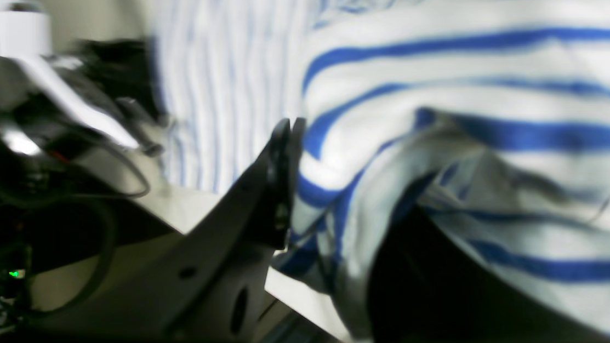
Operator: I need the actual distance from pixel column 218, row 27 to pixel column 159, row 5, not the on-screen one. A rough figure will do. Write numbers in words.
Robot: Three inches
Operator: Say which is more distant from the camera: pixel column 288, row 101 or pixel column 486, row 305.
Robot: Pixel column 288, row 101
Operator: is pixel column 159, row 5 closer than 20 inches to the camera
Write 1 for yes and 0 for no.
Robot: 1
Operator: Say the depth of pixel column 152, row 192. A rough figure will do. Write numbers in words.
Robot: Fourteen inches
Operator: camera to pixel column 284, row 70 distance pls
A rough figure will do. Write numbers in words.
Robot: Nine inches
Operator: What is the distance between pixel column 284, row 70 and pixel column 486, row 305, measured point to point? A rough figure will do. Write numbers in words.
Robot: Nine inches
